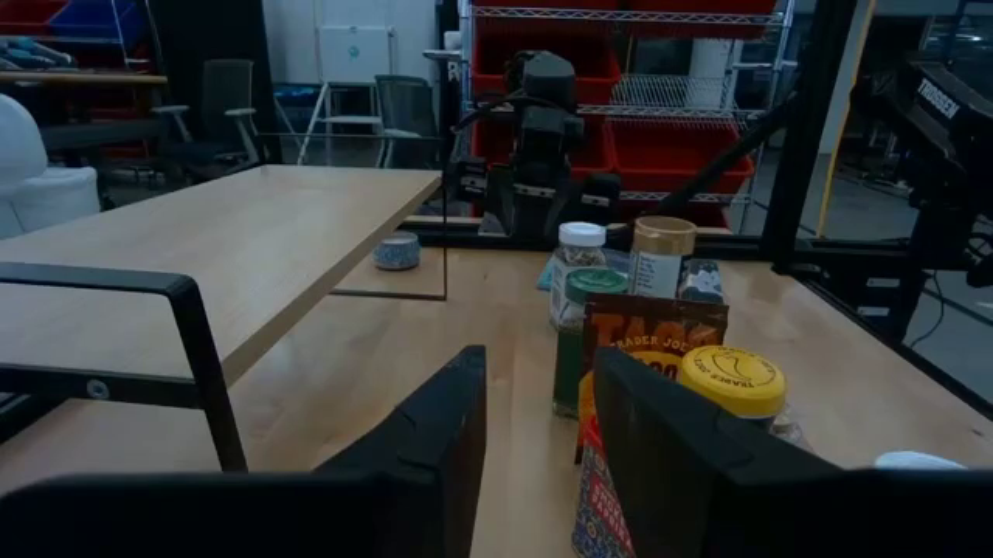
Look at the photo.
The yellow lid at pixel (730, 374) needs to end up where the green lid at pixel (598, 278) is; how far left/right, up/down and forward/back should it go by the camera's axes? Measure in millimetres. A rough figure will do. left: 39 / up: 47 / forward: 122
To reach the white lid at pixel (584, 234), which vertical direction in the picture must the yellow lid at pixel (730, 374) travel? up
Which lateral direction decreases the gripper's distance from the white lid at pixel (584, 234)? right
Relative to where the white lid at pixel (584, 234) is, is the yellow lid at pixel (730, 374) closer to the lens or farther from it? closer
